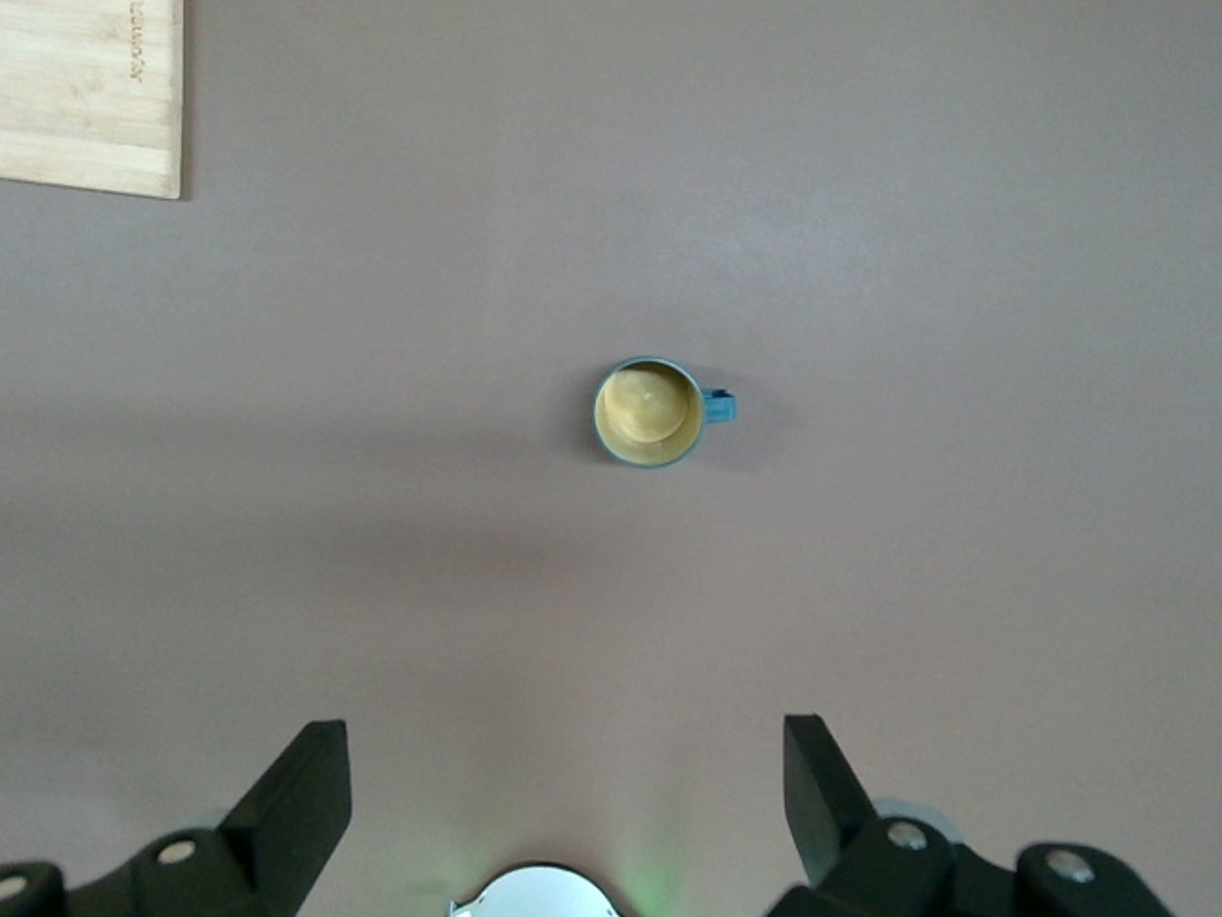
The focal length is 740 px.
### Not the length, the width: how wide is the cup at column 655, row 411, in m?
About 0.094m.

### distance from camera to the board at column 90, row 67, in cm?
About 58.9cm.

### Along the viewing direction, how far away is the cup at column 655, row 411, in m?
About 0.625m.

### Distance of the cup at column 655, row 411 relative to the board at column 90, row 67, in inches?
About 21.0in.

